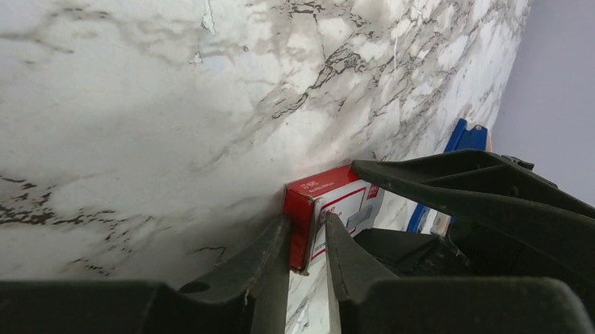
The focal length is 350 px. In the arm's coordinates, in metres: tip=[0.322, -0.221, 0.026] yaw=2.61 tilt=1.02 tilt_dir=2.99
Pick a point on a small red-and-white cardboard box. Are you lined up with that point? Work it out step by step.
Small red-and-white cardboard box: at (333, 192)
Where the gripper would land if lowered straight down: (308, 220)
Error right in the picture ≈ 0.016 m
Error up in the picture ≈ 0.006 m
Picture right, in the arm's axes = (cos(yaw), sin(yaw)) = (cos(2.61), sin(2.61)) = (-0.862, 0.507)
Picture up, in the arm's axes = (-sin(yaw), cos(yaw)) = (-0.507, -0.862)
Move = error right × picture right + error up × picture up = 0.016 × (-0.862, 0.507) + 0.006 × (-0.507, -0.862) = (-0.017, 0.003) m
New position = tip + move = (0.322, -0.221) + (-0.017, 0.003) = (0.305, -0.218) m
Length of the move = √((-0.017)² + 0.003²) = 0.017 m
Lined up (within 0.02 m)? 0.017 < 0.02, so yes
